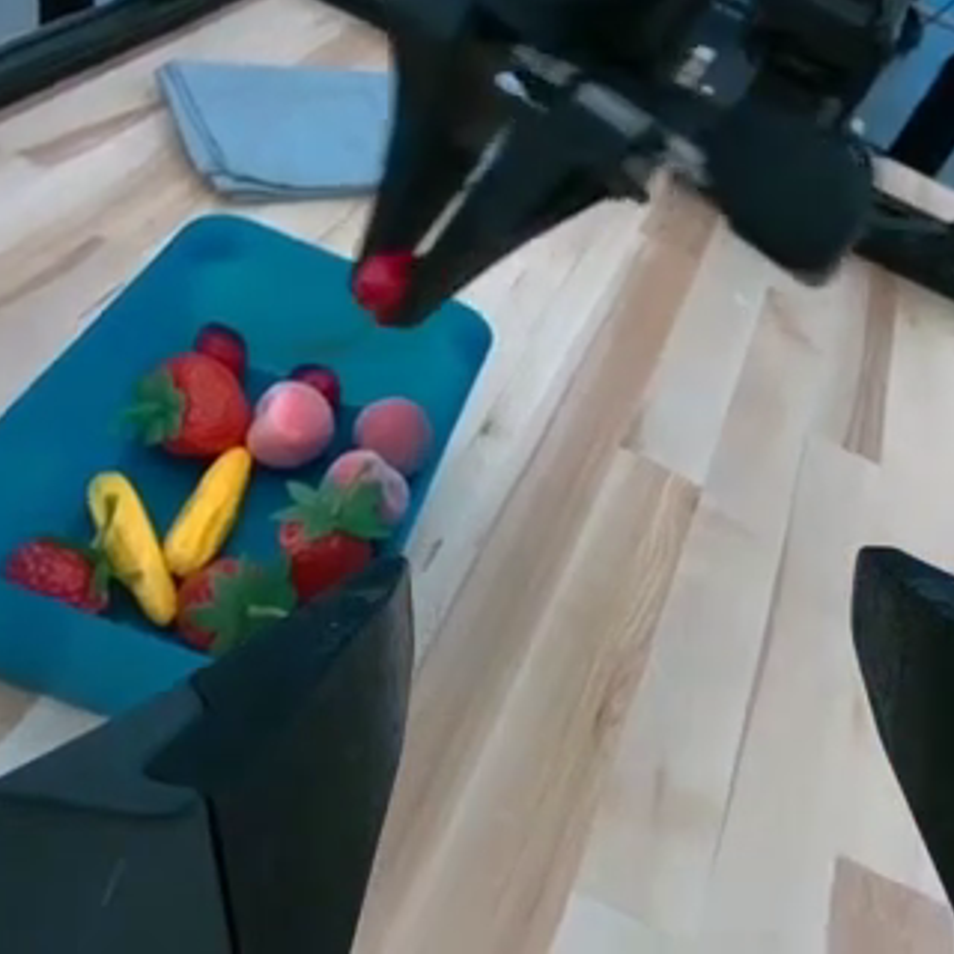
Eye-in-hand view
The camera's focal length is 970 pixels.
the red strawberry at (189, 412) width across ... 1.7 in
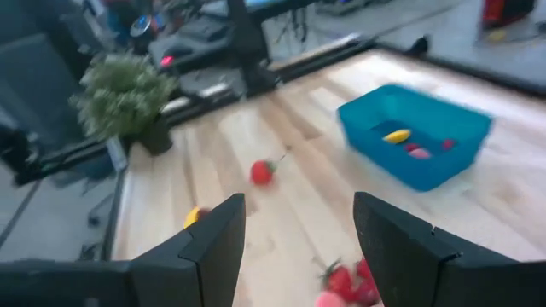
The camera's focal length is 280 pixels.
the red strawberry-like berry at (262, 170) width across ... 1.5 in
